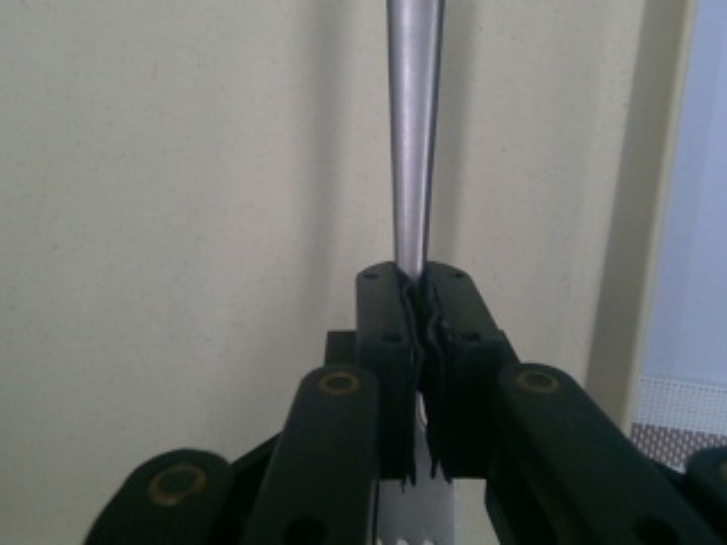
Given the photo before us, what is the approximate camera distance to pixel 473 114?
14.5cm

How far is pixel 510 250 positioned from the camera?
14.5cm

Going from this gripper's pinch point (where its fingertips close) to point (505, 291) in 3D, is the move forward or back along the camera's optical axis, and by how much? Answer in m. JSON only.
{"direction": "forward", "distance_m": 0.033}

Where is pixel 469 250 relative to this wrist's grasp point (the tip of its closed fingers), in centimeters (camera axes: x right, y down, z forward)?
(2.1, -1.5, 3.3)

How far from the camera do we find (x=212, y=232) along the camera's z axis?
0.469 feet

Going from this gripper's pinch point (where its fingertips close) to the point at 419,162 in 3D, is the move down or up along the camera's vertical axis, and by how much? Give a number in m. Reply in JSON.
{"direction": "up", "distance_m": 0.028}

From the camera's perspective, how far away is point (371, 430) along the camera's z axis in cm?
6.2

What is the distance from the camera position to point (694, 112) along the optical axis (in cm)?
15.0

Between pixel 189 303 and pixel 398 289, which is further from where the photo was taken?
pixel 189 303

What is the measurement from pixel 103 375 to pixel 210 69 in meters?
0.094

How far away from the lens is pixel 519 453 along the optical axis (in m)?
0.062

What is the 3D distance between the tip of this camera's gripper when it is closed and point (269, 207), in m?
0.056

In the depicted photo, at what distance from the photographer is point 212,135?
14.3 centimetres

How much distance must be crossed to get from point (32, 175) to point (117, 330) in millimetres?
51

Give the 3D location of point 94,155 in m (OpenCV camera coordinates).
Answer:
(-0.078, -0.034, 0.142)

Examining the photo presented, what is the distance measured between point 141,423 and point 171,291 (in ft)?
0.128

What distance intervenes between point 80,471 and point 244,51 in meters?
0.130

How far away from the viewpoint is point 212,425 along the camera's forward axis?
0.142 meters

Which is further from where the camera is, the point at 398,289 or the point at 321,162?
the point at 321,162

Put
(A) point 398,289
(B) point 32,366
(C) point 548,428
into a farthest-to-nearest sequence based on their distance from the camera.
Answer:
(B) point 32,366 → (A) point 398,289 → (C) point 548,428

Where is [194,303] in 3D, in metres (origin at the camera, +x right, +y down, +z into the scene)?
(-0.049, 0.009, 0.143)

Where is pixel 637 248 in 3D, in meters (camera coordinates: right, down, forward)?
(0.077, -0.007, 0.137)

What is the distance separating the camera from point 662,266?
149 mm

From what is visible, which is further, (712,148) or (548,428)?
(712,148)

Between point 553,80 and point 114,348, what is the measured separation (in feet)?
0.494

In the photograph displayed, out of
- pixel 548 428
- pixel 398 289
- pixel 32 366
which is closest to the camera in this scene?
pixel 548 428

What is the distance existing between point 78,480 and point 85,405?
22 millimetres
